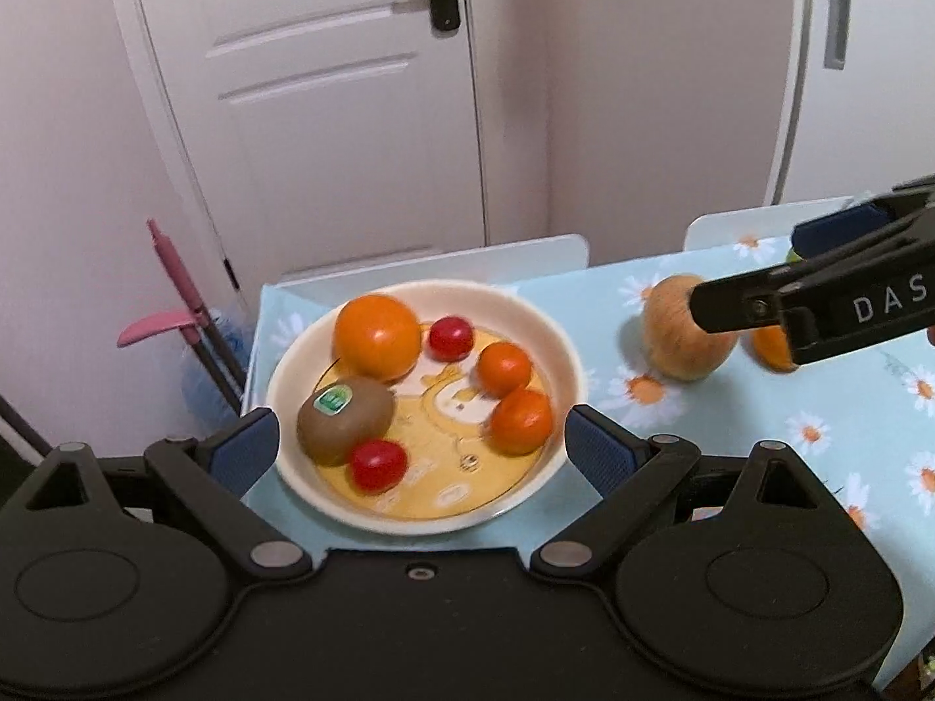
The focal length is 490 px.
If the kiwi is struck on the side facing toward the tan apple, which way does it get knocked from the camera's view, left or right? left
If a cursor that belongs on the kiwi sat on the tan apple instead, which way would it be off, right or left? right
